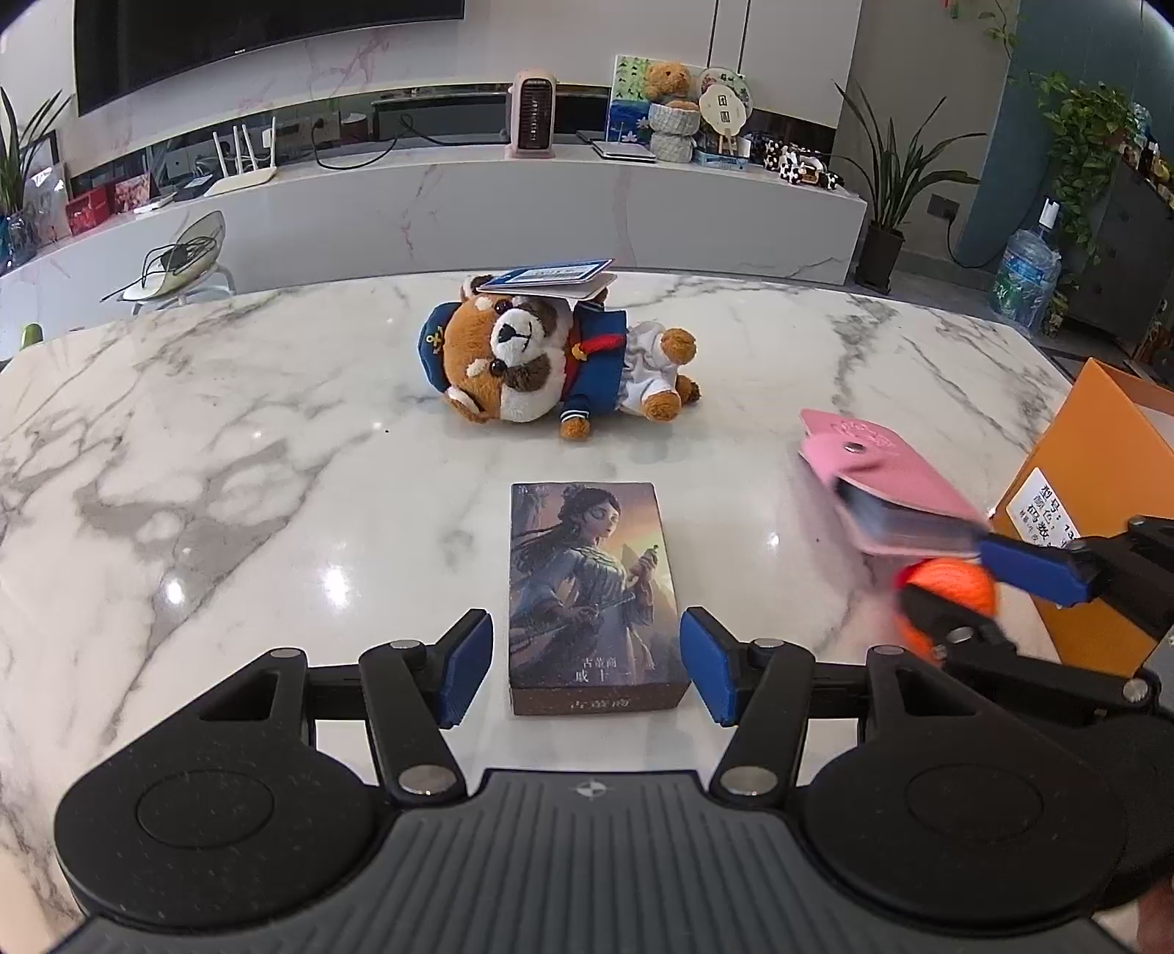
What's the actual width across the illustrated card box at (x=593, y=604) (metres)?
0.054 metres
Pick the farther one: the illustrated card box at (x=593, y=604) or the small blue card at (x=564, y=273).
The small blue card
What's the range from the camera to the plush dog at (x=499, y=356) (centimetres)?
23.4 centimetres
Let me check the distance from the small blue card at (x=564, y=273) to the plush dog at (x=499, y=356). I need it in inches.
2.0 inches
